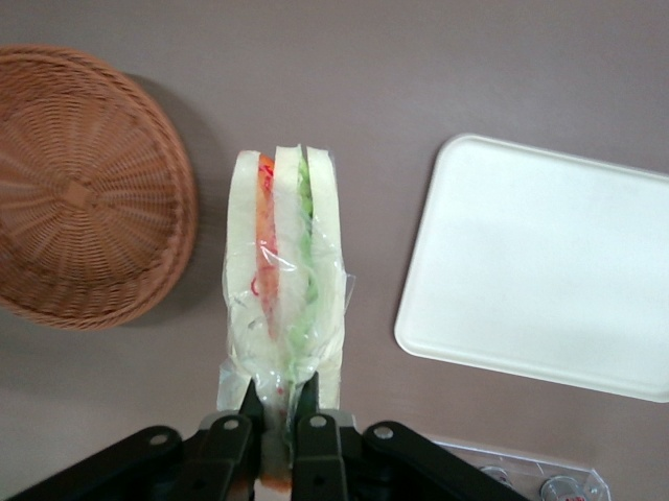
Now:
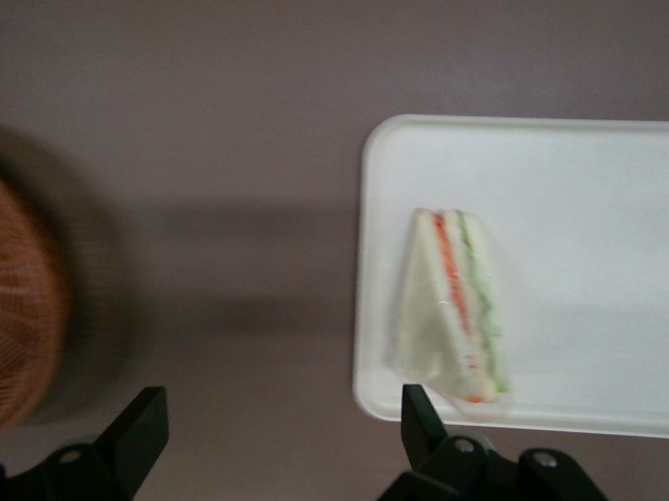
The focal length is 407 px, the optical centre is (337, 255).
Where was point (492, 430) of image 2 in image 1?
[487, 373]
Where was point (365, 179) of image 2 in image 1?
[432, 174]
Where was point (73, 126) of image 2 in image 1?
[221, 97]
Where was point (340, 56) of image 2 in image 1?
[432, 84]
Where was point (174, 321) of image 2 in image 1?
hidden
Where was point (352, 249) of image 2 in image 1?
[413, 224]
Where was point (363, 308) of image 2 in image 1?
[412, 268]
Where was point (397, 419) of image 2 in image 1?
[421, 356]
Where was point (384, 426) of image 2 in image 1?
[410, 358]
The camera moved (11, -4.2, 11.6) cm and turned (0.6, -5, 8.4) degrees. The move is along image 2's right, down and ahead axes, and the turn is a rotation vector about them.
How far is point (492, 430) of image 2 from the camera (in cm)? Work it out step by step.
In image 1: (487, 373)
Lens distortion: small
With the camera's turn undone = (487, 373) rotated by (-0.6, 5, -8.4) degrees = (546, 355)
Disparity in y = 355 − 430 = -75 px
Pixels from centre = 355 − 255 = 100 px
Depth = (focal length × move down − pixels from centre × move ahead) / disparity = (407 × (-4.2) − 100 × 11.6) / (-75) = (-1709.4 − 1160) / (-75) = -2869.4 / (-75) = 38.3 cm
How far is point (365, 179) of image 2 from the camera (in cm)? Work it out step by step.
In image 1: (432, 174)
Lens distortion: small
With the camera's turn undone = (432, 174) rotated by (-0.6, 5, -8.4) degrees = (457, 161)
Disparity in x = 457 − 365 = 92 px
Pixels from centre = 457 − 337 = 120 px
Depth = (focal length × move right − pixels from centre × move ahead) / disparity = (407 × 11 − 120 × 11.6) / 92 = (4477 − 1392) / 92 = 3085 / 92 = 33.5 cm
